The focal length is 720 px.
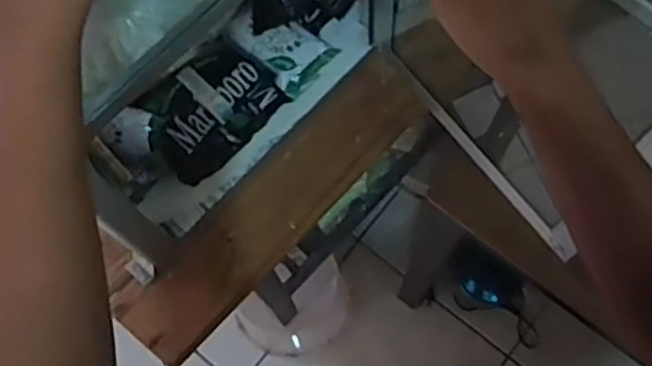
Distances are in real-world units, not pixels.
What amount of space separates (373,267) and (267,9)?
870mm

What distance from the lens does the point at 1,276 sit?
289mm

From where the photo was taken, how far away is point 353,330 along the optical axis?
1494mm

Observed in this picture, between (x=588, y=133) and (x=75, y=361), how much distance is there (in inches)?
10.18

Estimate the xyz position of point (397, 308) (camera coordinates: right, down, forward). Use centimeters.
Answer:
(14.8, 26.2, 149.1)

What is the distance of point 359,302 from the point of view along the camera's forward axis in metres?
1.50

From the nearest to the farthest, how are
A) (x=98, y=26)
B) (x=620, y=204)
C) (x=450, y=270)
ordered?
(x=620, y=204), (x=98, y=26), (x=450, y=270)

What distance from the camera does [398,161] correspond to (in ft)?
3.98

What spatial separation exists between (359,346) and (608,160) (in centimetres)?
119.8

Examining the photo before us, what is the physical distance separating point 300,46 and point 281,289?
1.713ft

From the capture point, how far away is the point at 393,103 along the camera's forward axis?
2.489 feet

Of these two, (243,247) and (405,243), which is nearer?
(243,247)

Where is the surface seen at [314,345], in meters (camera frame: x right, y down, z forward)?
(-0.023, 0.338, 1.491)

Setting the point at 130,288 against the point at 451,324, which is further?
the point at 451,324

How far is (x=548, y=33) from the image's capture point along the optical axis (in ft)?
0.99

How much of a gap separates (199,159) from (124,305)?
0.17 m

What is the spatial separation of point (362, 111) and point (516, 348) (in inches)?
34.73

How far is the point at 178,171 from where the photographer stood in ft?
2.21

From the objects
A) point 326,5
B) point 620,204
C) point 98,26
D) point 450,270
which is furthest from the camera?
point 450,270

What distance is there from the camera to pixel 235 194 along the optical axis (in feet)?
2.44

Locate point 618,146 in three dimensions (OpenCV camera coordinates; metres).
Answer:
(0.145, -0.018, 0.352)

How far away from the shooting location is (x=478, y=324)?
4.835 feet

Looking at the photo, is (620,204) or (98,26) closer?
(620,204)
